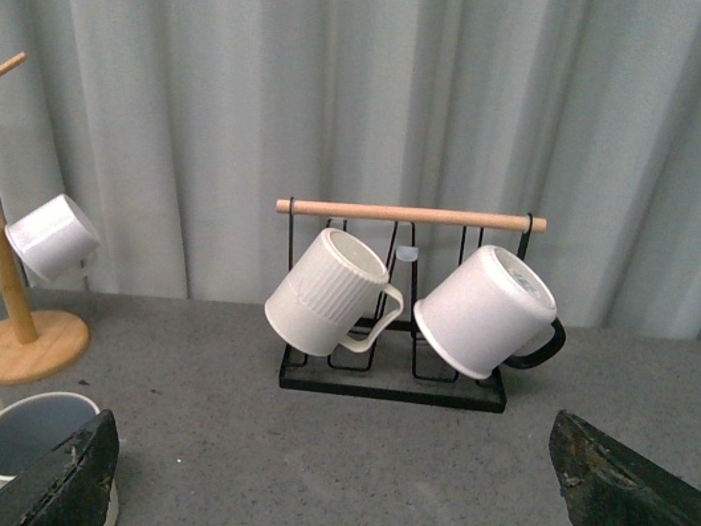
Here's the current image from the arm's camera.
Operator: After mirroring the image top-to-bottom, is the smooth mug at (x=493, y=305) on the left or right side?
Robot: Right.
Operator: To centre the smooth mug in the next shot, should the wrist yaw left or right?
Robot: Right.
